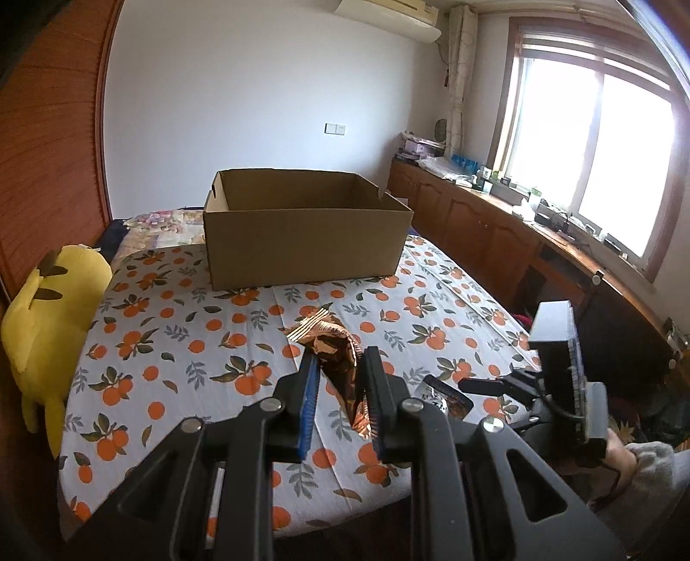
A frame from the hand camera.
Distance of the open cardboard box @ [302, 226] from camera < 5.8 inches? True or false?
false
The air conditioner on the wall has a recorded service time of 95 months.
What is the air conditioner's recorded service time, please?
95 months.
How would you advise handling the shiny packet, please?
Hold it gently, without crushing it.
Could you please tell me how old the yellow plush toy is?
I'm sorry, but the toy's age can't be told from the photo.
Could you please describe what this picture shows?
A gripper holds a shiny crumpled packet above a bed covered with a fruit-patterned cloth, in a bright room with wooden furniture, a large window and a person's hand holding a dark device at the right.
